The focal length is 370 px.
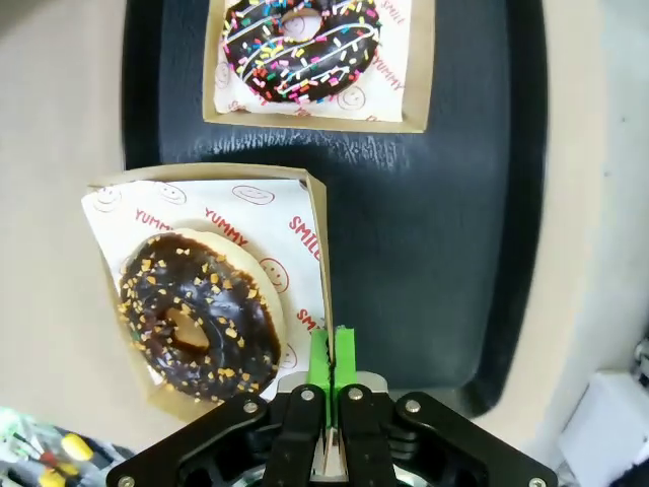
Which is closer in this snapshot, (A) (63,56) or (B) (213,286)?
(B) (213,286)

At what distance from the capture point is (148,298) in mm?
156

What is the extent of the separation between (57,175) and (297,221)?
25.4 cm

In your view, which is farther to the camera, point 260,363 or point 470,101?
point 470,101

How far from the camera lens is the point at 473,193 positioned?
0.24 metres

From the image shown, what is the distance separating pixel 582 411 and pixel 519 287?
5.452 feet

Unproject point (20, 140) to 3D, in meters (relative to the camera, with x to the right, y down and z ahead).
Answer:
(-0.283, -0.102, 0.245)

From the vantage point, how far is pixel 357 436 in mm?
84

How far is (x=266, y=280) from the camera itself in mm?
149

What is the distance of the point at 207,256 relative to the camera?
144 millimetres

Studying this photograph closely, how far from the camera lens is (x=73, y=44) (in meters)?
0.22

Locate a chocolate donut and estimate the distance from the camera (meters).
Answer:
(198, 314), 0.151 meters

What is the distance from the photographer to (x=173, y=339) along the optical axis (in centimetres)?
16.6

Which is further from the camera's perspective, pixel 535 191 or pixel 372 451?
pixel 535 191

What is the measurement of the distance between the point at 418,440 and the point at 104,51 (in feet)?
1.05

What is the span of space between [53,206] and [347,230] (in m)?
0.26

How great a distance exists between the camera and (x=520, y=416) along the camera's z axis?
12.17 inches

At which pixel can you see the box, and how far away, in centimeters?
(315, 218), 13.9 centimeters

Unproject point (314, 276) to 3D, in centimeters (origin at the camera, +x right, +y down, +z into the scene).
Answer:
(-0.4, 1.0, 15.1)
